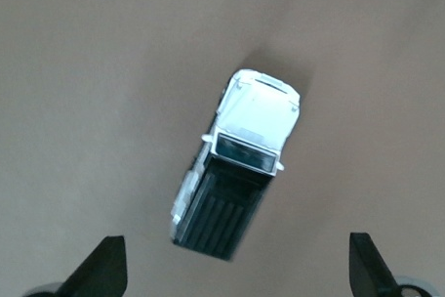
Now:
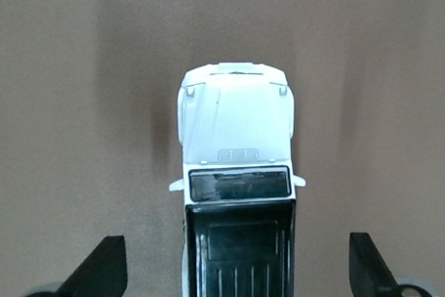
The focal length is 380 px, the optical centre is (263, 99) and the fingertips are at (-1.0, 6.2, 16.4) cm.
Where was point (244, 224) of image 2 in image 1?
[239, 178]
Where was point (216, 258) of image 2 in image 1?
[214, 190]
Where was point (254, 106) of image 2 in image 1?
[273, 110]
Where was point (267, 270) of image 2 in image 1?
[240, 208]
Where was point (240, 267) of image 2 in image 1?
[226, 200]
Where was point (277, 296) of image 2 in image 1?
[240, 225]
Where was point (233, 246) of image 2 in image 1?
[227, 187]
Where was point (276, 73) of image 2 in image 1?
[295, 95]
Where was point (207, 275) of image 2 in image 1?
[204, 196]
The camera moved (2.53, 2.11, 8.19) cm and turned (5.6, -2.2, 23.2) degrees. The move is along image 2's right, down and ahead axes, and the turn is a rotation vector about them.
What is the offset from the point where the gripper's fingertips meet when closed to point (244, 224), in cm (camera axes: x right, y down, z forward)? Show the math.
Match in image 1: (239, 178)
Lens distortion: small
Without the rotation = (239, 178) rotated by (-5.6, 2.2, -23.2) degrees = (294, 217)
Shift in x = 294 - 244 = 50 px
Pixels from centre = 294 - 263 = 31 px
Depth = (focal length × move right - pixels from centre × move ahead) / shift = (380 × 2.53 - 31 × 8.19) / 50 = (961.4 - 253.89) / 50 = 707.51 / 50 = 14.2 cm
Right of the camera = (x - centre x) × depth / focal length = (244 - 263) × 14.2 / 380 = -0.7 cm
Down from the camera = (y - centre y) × depth / focal length = (224 - 99) × 14.2 / 380 = 4.7 cm
From the fingertips = (right, down, depth) - fingertips = (-0.7, 4.7, 14.2) - (-1.0, 6.2, 16.4) = (0.3, -1.5, -2.2) cm
Would the fingertips close on that exact spot? maybe
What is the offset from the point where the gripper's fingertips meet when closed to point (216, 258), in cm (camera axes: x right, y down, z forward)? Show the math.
Match in image 1: (214, 190)
Lens distortion: small
Without the rotation = (214, 190) rotated by (-5.6, 2.2, -23.2) degrees = (276, 239)
Shift in x = 276 - 216 = 60 px
Pixels from centre = 276 - 263 = 13 px
Depth = (focal length × move right - pixels from centre × move ahead) / shift = (380 × 2.53 - 13 × 8.19) / 60 = (961.4 - 106.47) / 60 = 854.93 / 60 = 14.2 cm
Right of the camera = (x - centre x) × depth / focal length = (216 - 263) × 14.2 / 380 = -1.8 cm
Down from the camera = (y - centre y) × depth / focal length = (258 - 99) × 14.2 / 380 = 5.9 cm
From the fingertips = (right, down, depth) - fingertips = (-1.8, 5.9, 14.2) - (-1.0, 6.2, 16.4) = (-0.8, -0.3, -2.2) cm
Would the fingertips close on that exact spot? yes
